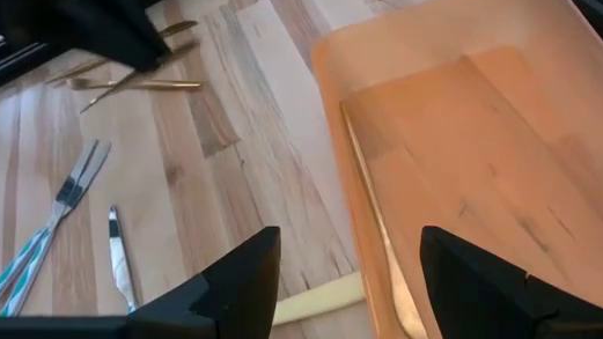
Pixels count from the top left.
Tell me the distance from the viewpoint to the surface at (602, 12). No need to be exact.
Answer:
12 in.
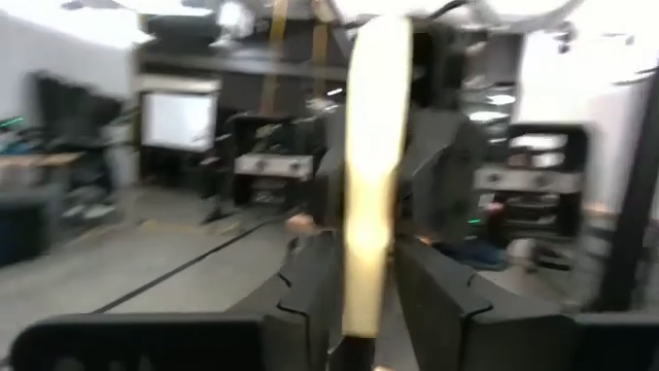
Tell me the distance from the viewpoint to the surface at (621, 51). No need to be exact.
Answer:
138 in.
